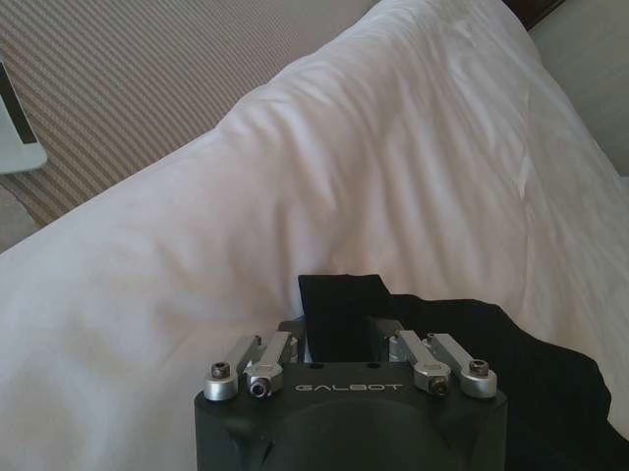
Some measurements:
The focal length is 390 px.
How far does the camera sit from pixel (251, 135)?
approximately 28.4 centimeters
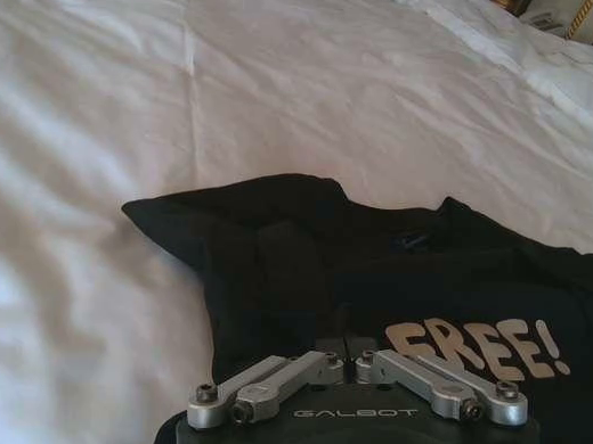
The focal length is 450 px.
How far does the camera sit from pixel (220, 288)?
approximately 27.7 centimeters
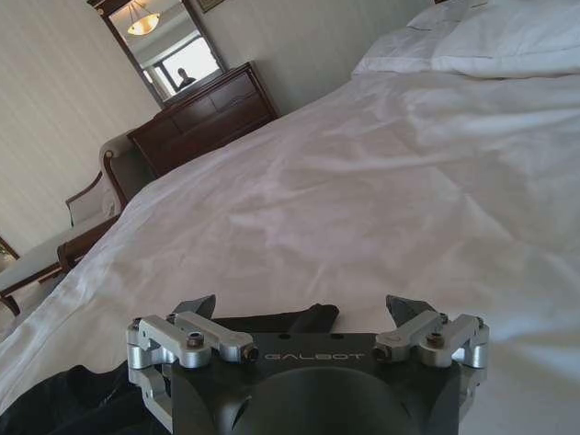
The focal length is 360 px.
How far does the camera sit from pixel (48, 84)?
approximately 321.4 centimeters
